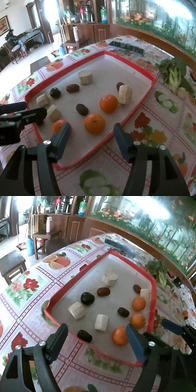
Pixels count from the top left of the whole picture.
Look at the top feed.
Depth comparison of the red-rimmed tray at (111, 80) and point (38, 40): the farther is point (38, 40).
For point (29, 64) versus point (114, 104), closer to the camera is point (114, 104).
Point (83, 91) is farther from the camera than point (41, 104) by 3.7 cm.
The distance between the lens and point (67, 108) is 19.0 cm.
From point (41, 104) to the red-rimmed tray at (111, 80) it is 18.1 cm.
